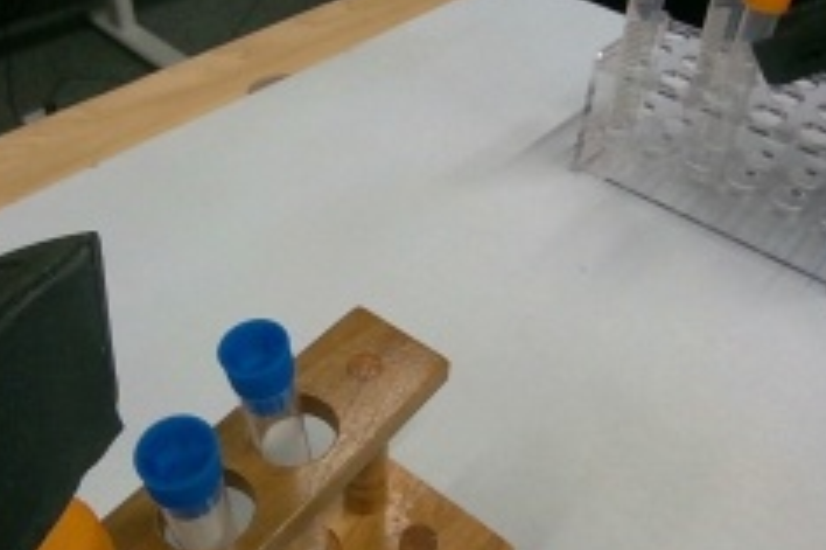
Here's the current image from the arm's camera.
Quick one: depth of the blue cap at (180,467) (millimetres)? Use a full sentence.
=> The photo places the blue cap at (180,467) at a depth of 149mm.
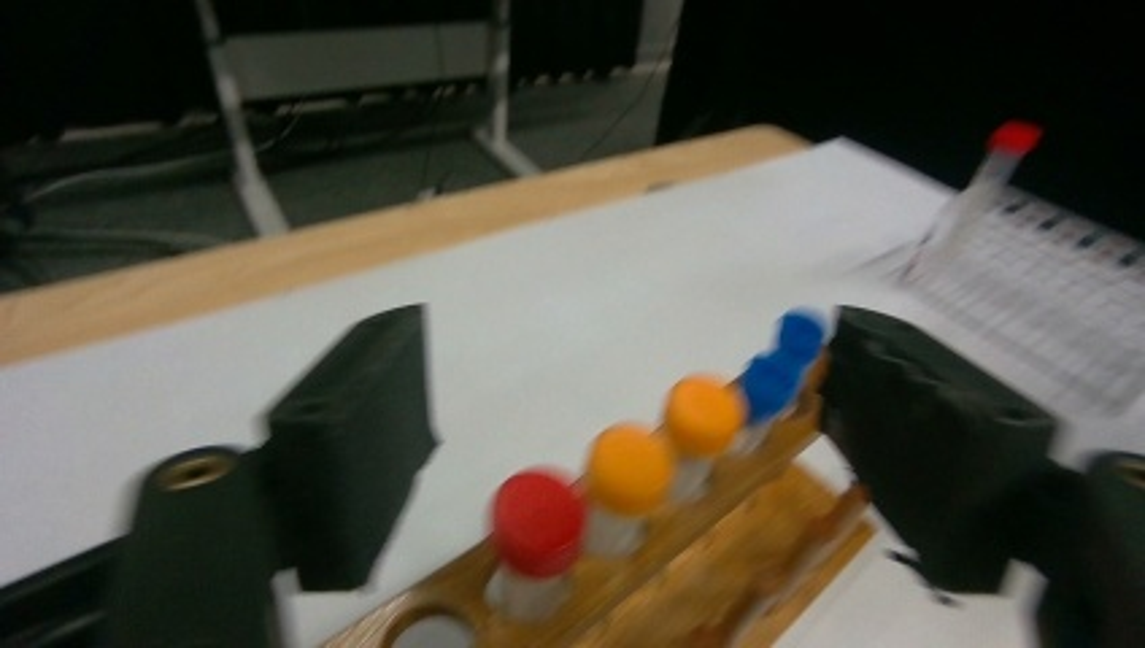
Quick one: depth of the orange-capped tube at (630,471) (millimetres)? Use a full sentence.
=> The photo places the orange-capped tube at (630,471) at a depth of 139mm.
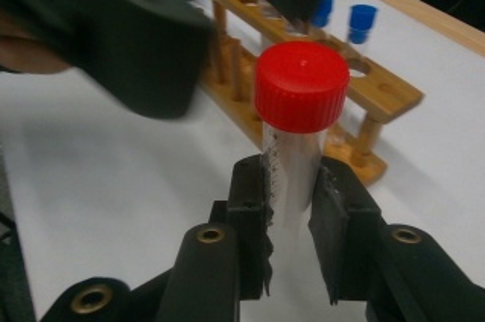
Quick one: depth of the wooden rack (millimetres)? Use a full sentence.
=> The photo places the wooden rack at a depth of 206mm.
